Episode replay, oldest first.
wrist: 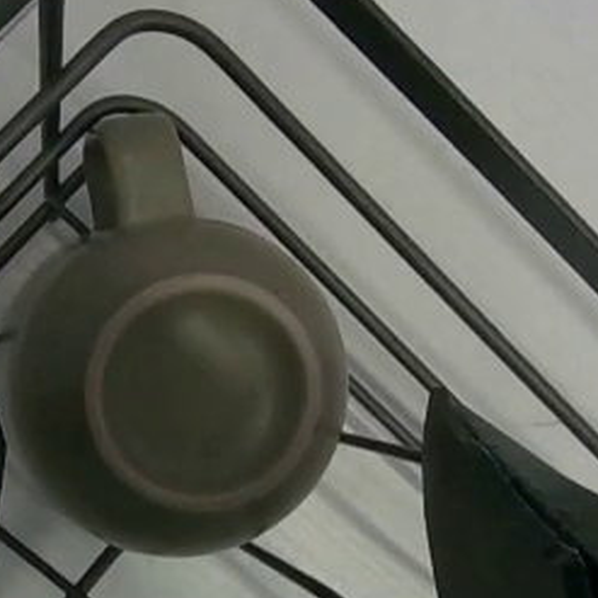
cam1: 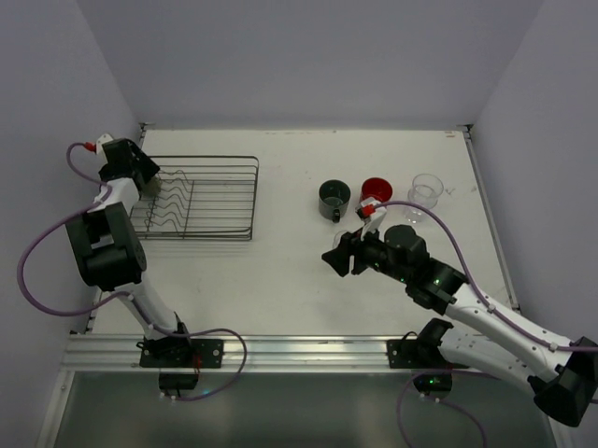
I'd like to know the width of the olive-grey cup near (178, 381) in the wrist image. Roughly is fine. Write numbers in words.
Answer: Six centimetres
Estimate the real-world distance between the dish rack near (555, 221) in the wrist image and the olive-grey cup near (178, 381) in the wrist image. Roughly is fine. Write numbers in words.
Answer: Six centimetres
